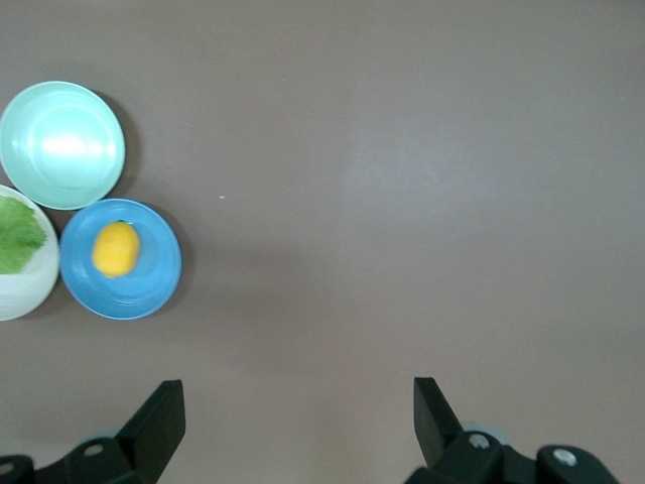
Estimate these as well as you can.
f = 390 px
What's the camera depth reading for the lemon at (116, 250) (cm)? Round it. Around 59 centimeters.
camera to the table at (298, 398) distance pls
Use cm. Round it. Around 67 centimeters.
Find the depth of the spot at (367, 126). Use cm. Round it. Around 61 centimeters.
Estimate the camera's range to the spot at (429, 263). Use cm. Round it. Around 64 centimeters.
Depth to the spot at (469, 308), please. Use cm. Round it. Around 64 centimeters.
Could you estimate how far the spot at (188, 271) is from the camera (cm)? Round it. Around 65 centimeters.
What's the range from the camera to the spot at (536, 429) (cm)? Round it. Around 66 centimeters.
